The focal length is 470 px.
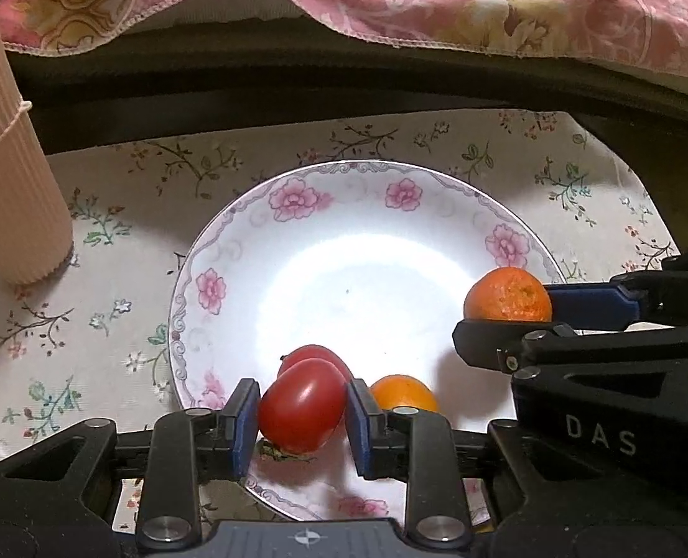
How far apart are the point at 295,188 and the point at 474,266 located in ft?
0.33

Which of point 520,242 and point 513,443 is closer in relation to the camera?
point 513,443

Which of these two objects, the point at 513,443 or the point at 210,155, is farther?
the point at 210,155

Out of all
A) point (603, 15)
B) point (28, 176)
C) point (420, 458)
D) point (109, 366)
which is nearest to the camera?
point (420, 458)

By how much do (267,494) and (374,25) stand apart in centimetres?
21.1

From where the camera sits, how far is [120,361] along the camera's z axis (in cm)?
20.0

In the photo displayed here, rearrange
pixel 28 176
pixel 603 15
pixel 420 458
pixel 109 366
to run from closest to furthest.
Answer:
1. pixel 420 458
2. pixel 28 176
3. pixel 109 366
4. pixel 603 15

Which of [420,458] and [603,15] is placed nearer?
[420,458]

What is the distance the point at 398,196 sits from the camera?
247 mm

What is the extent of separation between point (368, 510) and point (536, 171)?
0.794ft

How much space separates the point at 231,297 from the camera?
210 millimetres

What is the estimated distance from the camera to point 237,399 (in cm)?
12.7

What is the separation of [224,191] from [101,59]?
11.4 centimetres

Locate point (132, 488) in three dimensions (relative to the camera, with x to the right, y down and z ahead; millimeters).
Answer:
(-87, 89, 167)

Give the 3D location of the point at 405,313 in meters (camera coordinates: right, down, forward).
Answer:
(0.030, 0.017, 0.225)

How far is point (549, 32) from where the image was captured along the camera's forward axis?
21.6cm

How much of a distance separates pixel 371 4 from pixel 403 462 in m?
0.20

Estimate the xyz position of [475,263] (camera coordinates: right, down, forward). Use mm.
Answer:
(69, -8, 238)

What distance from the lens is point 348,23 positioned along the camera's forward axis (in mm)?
202

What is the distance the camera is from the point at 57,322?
0.20m

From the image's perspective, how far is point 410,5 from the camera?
198mm

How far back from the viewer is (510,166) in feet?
0.95

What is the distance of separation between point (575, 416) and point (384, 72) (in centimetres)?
22.4
